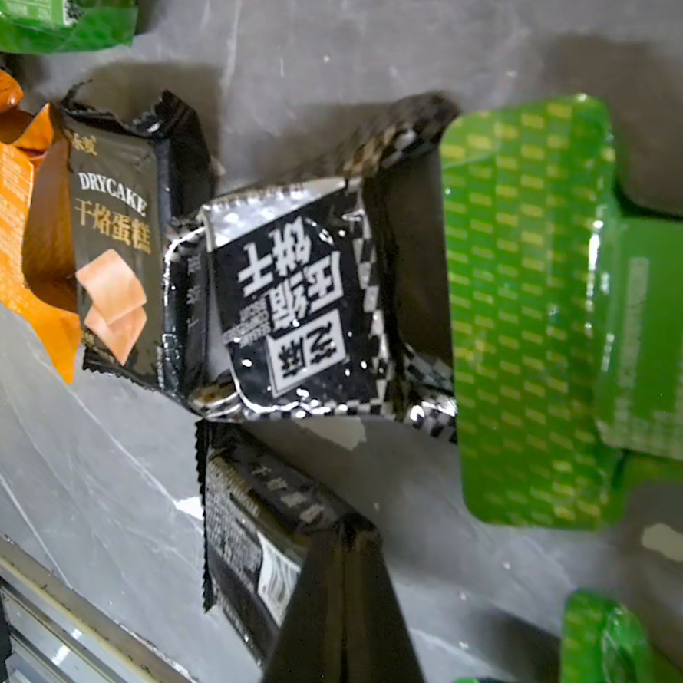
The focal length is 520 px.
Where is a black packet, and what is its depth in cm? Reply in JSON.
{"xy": [141, 179], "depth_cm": 11.6}
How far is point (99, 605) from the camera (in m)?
0.218
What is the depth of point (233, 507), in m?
0.123
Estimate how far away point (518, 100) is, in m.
0.091
